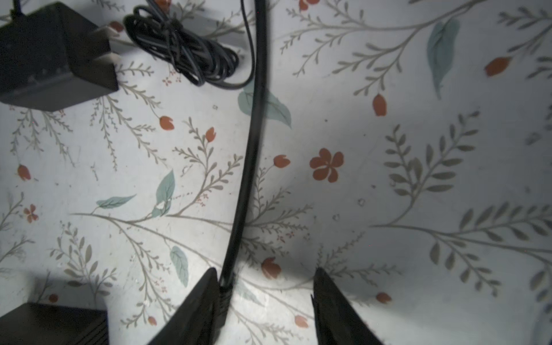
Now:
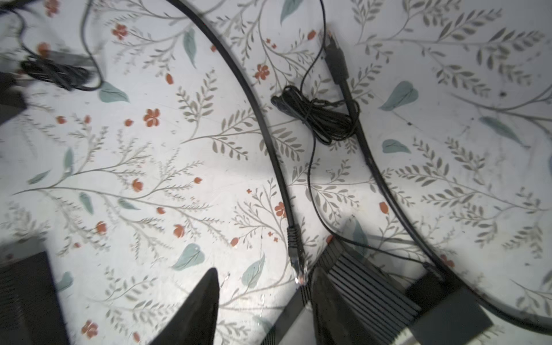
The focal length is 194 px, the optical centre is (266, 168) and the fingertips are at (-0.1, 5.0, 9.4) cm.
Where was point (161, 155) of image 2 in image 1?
[325, 235]
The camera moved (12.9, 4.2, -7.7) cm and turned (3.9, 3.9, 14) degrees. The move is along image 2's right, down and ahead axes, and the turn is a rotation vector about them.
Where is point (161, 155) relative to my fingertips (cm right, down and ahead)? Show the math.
Match in image 1: (325, 235)
Lens distortion: small
Without the rotation = (325, 235) rotated by (-3.9, -3.9, -14) degrees = (328, 234)
Parallax in x = 328 − 161 = 167 px
Pixels from centre = 328 − 266 = 62 px
Depth = (focal length × move right − pixels from centre × move ahead) / parallax = (194 × 12.9 − 62 × (-7.7)) / 167 = (2502.6 − (-477.4)) / 167 = 2980 / 167 = 17.8 cm
Right of the camera ≈ -9.6 cm
Down from the camera ≈ -1.0 cm
From the fingertips = (right, down, depth) − fingertips = (-9.6, -1.0, 17.8) − (-0.1, 5.0, 9.4) = (-9.5, -6.0, 8.4) cm
Would closing now pinch that exact spot? no
